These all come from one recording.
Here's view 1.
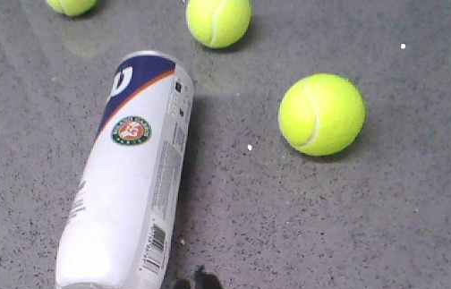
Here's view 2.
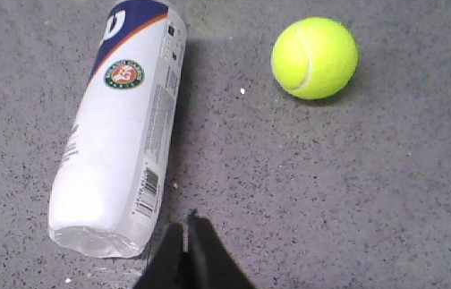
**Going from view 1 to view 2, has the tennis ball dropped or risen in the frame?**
risen

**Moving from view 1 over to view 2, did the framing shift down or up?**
down

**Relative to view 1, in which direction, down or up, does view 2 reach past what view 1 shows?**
down

